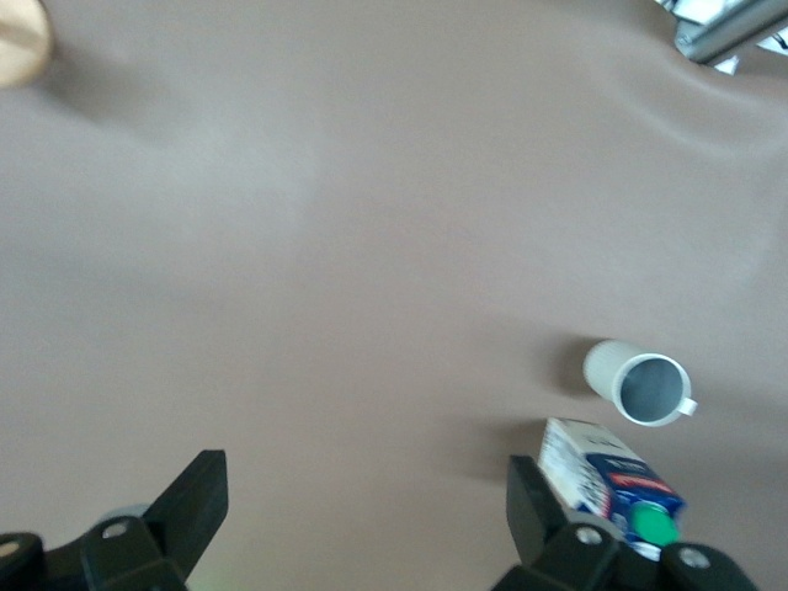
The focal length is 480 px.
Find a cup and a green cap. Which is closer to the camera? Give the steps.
Cup: pixel (649, 388), depth ≈ 59.5 cm
Green cap: pixel (653, 523), depth ≈ 42.8 cm
Depths: 42.8 < 59.5
Closer to the camera: green cap
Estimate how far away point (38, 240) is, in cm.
60.2
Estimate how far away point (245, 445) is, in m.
0.632
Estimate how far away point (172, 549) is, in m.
0.117
